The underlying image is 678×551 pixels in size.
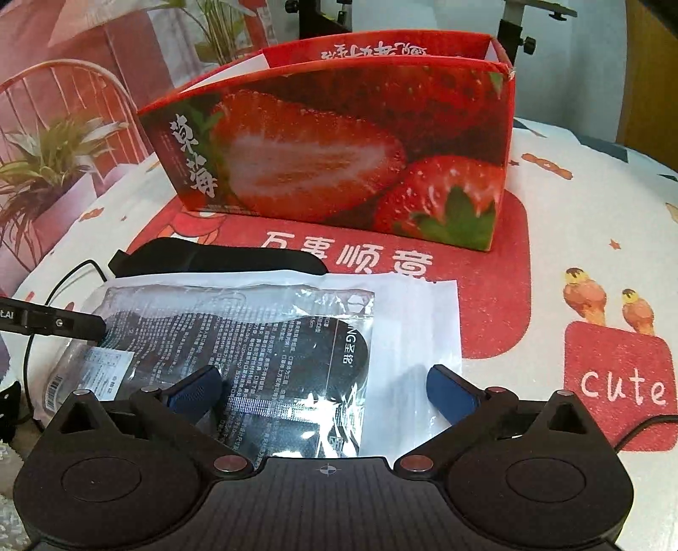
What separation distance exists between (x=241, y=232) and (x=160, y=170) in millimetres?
296

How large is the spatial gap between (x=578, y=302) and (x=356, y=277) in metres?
0.152

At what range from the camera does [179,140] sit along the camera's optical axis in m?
0.236

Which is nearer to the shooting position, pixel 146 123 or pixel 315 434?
pixel 315 434

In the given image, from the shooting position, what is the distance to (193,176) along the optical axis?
0.269m

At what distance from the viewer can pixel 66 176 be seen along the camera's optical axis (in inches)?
15.18

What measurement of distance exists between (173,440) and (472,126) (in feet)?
0.600

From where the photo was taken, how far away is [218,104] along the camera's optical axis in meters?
0.191

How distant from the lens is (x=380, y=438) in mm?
137

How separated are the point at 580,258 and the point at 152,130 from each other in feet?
1.242

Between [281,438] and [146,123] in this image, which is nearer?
[281,438]

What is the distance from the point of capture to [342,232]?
0.792 feet

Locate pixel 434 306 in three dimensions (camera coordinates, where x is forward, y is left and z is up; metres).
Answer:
(0.181, -0.066, -0.005)

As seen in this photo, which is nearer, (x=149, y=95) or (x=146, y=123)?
(x=146, y=123)

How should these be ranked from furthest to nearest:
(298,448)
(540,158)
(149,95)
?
(149,95)
(540,158)
(298,448)

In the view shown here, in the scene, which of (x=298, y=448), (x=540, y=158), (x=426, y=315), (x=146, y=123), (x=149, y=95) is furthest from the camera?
(x=149, y=95)

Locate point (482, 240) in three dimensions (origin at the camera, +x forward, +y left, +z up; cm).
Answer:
(19.2, -10.7, 3.8)

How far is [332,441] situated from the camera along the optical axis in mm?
139

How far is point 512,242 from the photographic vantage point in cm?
20.0

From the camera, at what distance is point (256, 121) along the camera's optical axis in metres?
0.192

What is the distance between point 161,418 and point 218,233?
0.764 ft

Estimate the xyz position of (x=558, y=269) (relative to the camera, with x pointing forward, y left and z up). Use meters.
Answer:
(0.176, -0.163, 0.020)

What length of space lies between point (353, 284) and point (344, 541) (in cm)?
16.8
